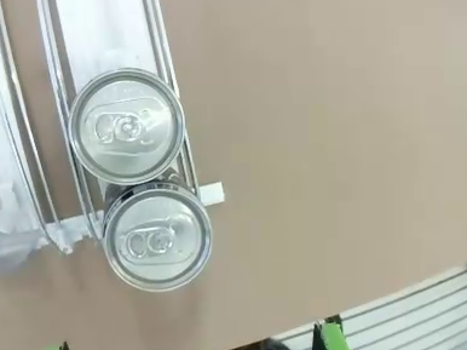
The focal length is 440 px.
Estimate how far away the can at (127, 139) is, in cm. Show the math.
Real size ≈ 5.4 cm
Opposite edges: (127, 69), (127, 184)
Size in the image = 184 − 69 = 115 px
Depth = focal length × real size / size in the image = 440 × 5.4 / 115 = 20.7 cm
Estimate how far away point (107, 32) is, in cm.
31.8
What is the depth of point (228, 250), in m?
0.385
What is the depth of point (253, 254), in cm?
38.9
